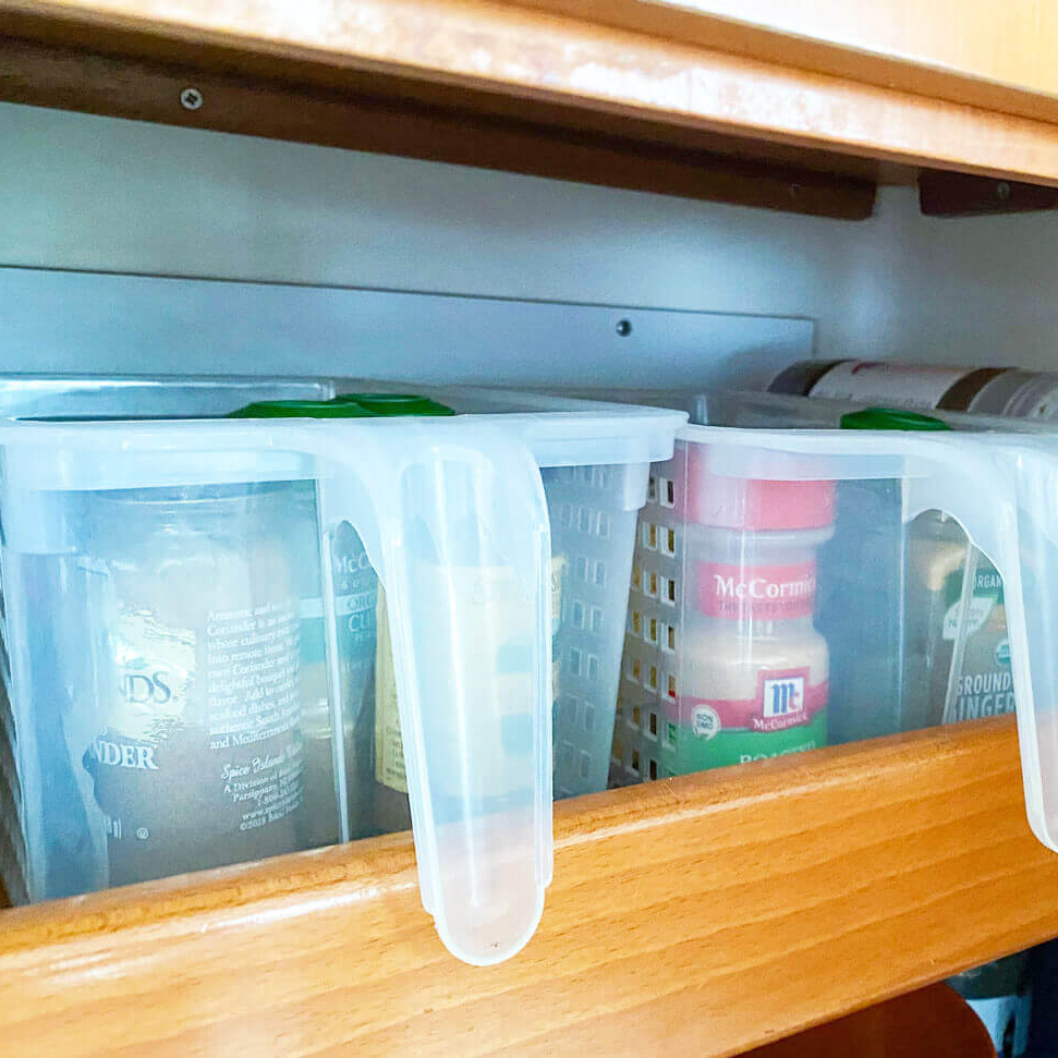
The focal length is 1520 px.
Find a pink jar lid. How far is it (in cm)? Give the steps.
Location: (757, 500)
Edge pixels: (689, 490), (834, 510)
Span in pixels = sqrt((834 - 689)^2 + (510 - 490)^2) = 146 px
Physical span: about 4.2 cm
Distance = focal length * physical span / span in pixels = 1520 * 4.2 / 146 = 43.7 cm
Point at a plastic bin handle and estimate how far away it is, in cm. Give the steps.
Location: (463, 659)
Edge pixels: (424, 418), (502, 959)
Span in pixels = sqrt((502 - 424)^2 + (959 - 418)^2) = 547 px
Physical span: about 12.4 cm
Distance = focal length * physical span / span in pixels = 1520 * 12.4 / 547 = 34.5 cm
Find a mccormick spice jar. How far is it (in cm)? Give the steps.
Location: (751, 622)
Edge pixels: (741, 763), (761, 481)
Span in pixels = sqrt((761 - 741)^2 + (763 - 481)^2) = 283 px
Physical span: about 8.1 cm
Distance = focal length * physical span / span in pixels = 1520 * 8.1 / 283 = 43.5 cm
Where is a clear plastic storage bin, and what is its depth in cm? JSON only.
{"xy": [281, 623], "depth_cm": 38.0}
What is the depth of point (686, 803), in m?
0.375
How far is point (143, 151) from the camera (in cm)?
54.6
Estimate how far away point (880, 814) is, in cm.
40.6
